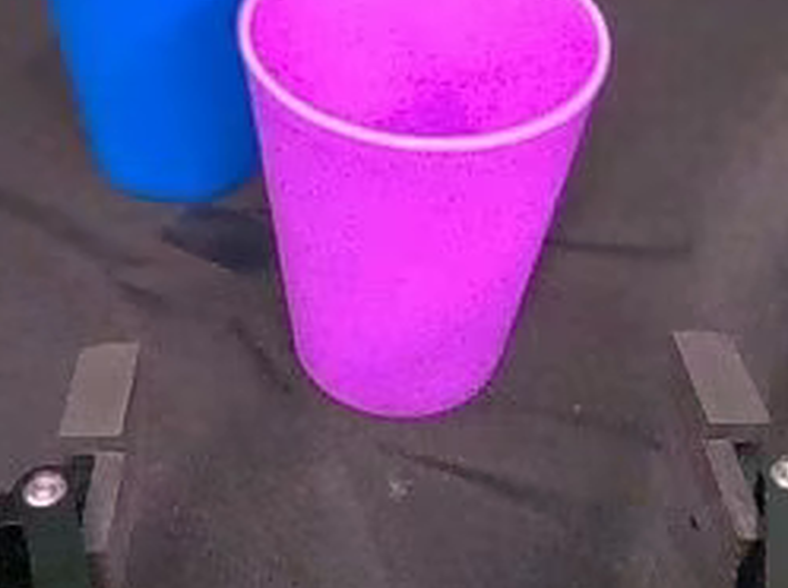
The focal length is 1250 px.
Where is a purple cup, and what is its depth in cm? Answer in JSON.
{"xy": [428, 67], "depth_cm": 25.5}
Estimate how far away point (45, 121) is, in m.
0.324
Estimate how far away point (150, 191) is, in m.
0.300
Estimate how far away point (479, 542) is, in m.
0.230
